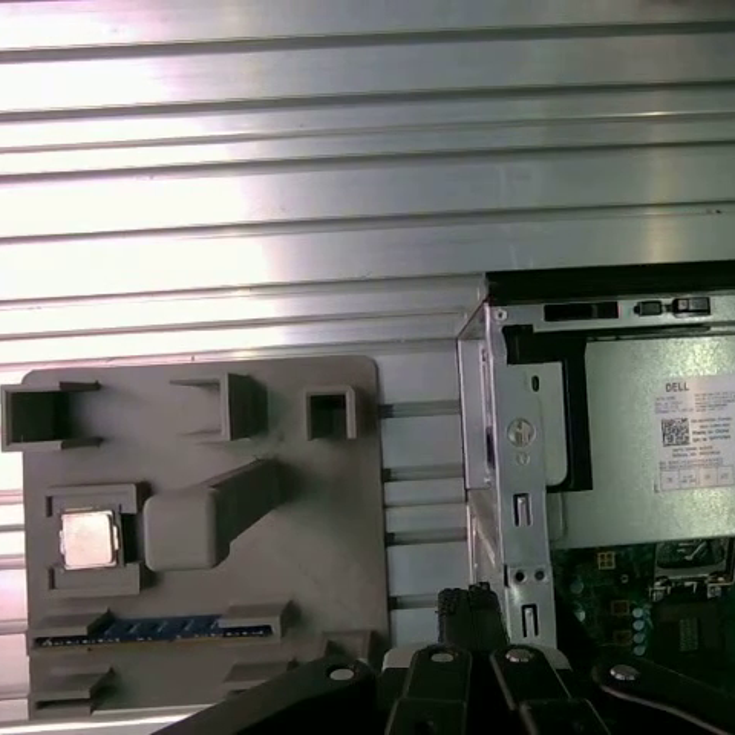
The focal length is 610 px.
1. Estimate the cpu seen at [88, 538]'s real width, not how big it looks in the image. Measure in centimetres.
3
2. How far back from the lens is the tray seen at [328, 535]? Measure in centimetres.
37
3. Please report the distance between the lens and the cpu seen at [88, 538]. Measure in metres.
0.36
